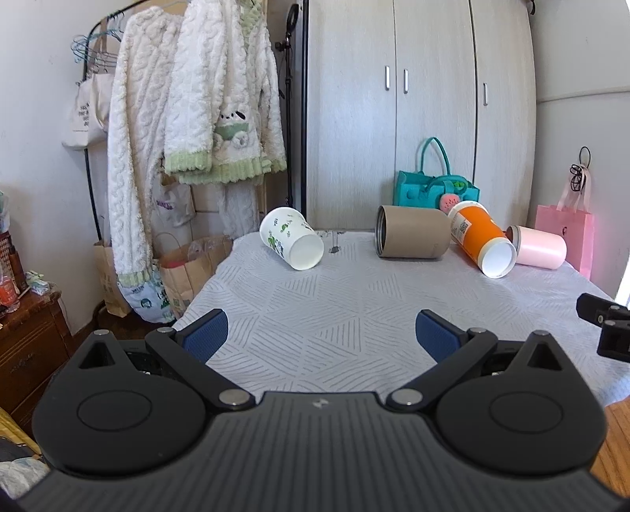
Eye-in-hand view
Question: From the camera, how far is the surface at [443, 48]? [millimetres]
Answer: 908 mm.

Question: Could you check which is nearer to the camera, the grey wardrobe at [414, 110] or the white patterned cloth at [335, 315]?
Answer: The white patterned cloth.

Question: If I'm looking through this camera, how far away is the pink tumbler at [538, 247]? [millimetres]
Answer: 381 mm.

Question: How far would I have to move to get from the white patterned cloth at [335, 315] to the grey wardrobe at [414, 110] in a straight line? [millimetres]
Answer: 986 mm.

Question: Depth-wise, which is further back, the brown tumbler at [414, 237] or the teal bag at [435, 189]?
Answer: The teal bag.

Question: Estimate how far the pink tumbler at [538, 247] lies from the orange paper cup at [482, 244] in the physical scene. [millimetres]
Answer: 127 mm.

